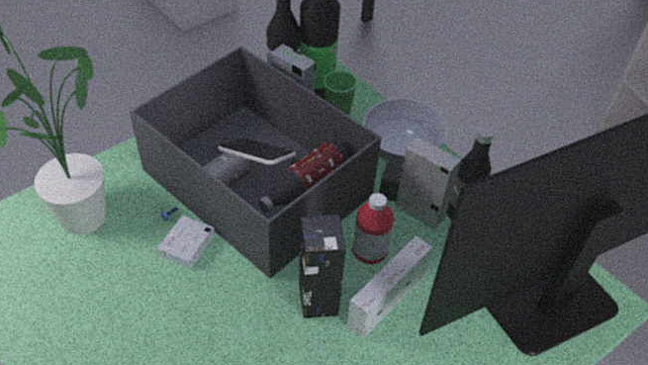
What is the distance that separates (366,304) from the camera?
1.179 m

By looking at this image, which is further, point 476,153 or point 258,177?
point 258,177

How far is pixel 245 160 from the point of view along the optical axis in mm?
1437

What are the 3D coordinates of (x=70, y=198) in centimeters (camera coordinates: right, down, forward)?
(-47.4, 2.9, 127.0)

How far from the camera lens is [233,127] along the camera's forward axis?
5.192 feet

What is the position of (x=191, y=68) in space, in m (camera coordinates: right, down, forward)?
(-0.555, -0.476, 2.887)

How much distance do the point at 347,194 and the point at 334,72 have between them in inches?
13.06

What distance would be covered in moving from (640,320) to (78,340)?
39.95 inches

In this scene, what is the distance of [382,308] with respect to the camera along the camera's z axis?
1224mm

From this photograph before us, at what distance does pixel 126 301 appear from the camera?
1263mm

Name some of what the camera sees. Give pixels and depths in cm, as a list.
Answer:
- cup (340, 84): 158.4 cm
- bottle (320, 28): 150.3 cm
- box (388, 287): 120.5 cm
- monitor (571, 223): 110.0 cm

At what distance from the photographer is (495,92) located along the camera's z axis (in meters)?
2.856

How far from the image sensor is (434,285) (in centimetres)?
102.9

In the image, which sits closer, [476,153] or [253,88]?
[476,153]

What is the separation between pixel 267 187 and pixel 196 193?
0.584 ft

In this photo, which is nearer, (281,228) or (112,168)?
(281,228)

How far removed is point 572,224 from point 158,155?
77.6cm

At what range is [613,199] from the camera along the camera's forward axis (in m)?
1.114
